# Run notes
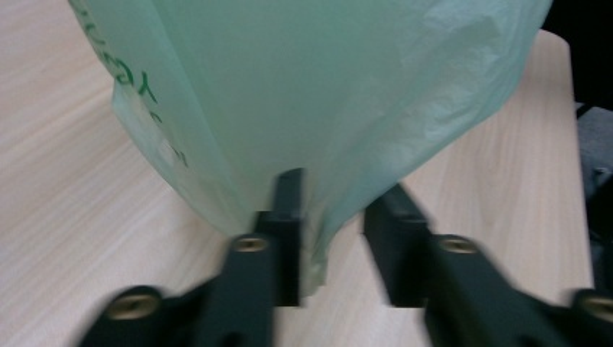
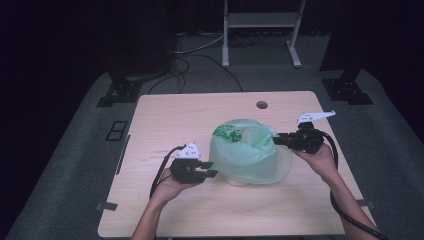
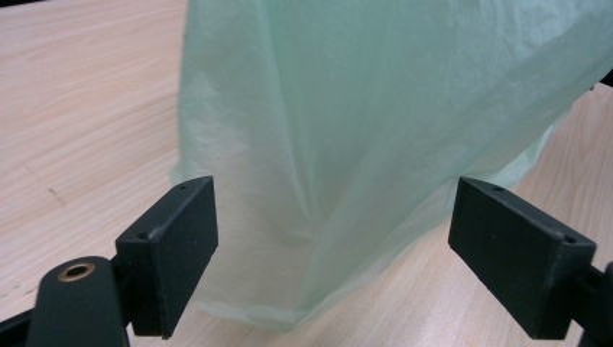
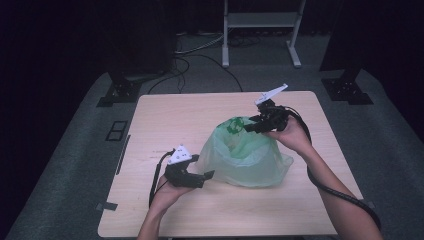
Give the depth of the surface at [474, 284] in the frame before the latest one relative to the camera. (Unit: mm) Looks like 184 millimetres.
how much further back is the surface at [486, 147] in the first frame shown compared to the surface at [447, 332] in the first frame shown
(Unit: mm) 199 millimetres more distance.
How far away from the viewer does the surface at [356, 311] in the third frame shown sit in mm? That's 164 millimetres.
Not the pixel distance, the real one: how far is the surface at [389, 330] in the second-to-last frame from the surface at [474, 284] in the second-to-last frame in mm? 64 millimetres
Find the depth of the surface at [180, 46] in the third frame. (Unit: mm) Close to 320 millimetres.
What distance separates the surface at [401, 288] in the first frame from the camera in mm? It's roughly 78 millimetres from the lens.
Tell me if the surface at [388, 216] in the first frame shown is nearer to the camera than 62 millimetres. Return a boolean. False
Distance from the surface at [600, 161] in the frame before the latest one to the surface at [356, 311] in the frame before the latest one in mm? Roughly 286 millimetres.
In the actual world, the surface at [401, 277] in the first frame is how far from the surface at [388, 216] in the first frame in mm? roughly 15 millimetres
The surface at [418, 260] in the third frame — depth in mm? Approximately 189 millimetres.
